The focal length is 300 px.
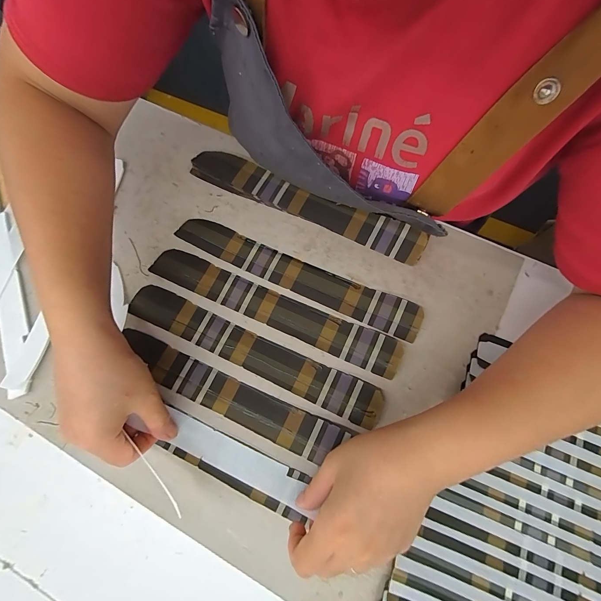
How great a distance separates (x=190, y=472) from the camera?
0.892 feet

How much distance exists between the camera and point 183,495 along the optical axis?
0.27 metres

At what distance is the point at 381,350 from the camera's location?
288 millimetres

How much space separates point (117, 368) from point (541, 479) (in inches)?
14.02

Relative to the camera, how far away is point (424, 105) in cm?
17.4

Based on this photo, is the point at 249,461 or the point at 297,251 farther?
the point at 297,251

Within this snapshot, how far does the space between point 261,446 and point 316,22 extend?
31.3cm

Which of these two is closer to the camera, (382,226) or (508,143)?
(508,143)

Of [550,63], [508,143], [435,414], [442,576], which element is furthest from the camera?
[442,576]

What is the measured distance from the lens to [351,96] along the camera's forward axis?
18.3 centimetres

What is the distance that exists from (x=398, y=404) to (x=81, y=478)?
0.29 metres

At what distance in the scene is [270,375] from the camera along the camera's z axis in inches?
11.54

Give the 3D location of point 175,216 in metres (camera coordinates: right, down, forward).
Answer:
(-0.139, -0.094, 0.336)

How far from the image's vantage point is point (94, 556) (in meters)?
0.26

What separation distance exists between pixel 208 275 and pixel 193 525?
22.5cm

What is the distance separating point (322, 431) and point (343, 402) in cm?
3.1

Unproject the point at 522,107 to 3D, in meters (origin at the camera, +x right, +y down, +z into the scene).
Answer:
(0.113, -0.098, 0.152)

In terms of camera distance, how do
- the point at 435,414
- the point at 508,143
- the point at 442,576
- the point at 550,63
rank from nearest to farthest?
the point at 550,63
the point at 508,143
the point at 435,414
the point at 442,576

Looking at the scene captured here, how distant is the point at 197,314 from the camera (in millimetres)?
310

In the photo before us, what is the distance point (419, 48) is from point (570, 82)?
2.82 inches

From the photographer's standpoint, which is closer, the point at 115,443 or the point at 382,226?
the point at 115,443

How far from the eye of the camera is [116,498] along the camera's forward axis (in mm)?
269

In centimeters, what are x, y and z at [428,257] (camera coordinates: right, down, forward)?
(13.4, -4.5, 31.4)
